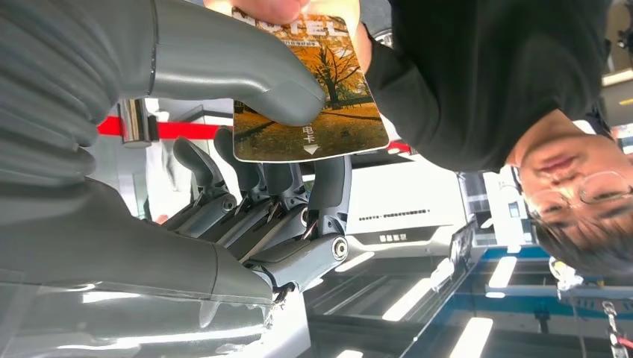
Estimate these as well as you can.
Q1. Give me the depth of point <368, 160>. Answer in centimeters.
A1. 104.6 cm.

